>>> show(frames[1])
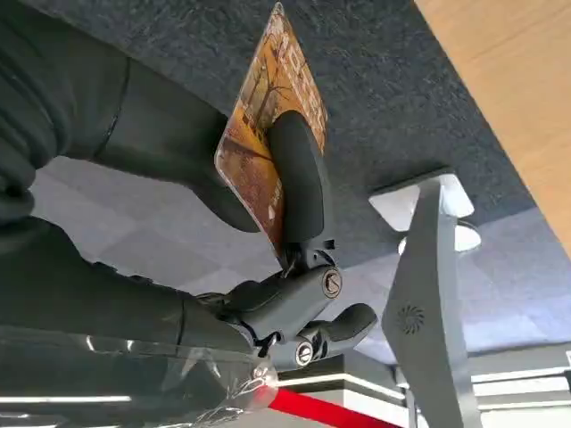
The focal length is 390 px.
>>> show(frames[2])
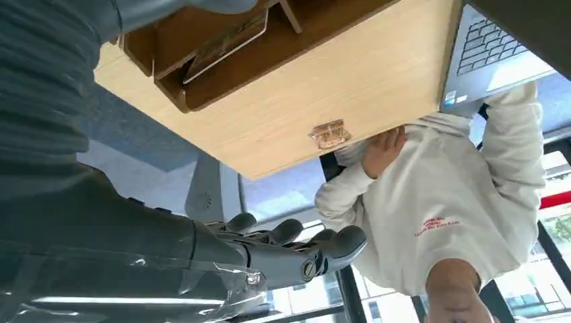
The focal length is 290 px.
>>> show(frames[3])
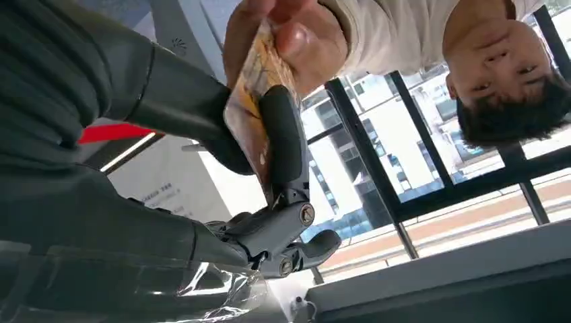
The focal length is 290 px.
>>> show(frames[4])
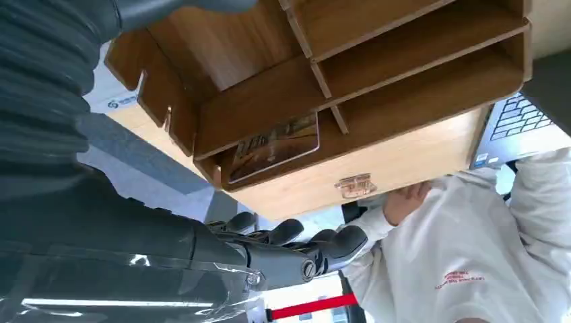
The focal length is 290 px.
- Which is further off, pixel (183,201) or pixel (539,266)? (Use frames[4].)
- Pixel (183,201).
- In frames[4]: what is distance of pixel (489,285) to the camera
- 75.2 cm.
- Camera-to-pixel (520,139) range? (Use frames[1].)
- 25.2 cm.
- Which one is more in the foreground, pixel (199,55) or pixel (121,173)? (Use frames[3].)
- Pixel (199,55).
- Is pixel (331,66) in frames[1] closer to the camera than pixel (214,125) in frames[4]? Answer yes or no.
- No.
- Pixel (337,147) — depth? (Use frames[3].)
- 381.0 cm.
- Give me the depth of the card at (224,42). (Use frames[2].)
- 17.7 cm.
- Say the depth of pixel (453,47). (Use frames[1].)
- 20.3 cm.
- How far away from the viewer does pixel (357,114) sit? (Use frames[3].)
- 357.8 cm.
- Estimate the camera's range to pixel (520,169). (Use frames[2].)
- 78.7 cm.
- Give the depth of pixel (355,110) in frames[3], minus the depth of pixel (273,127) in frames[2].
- 308.2 cm.
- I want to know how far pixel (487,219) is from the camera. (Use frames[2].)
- 79.5 cm.
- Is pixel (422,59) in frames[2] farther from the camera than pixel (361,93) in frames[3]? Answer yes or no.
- No.
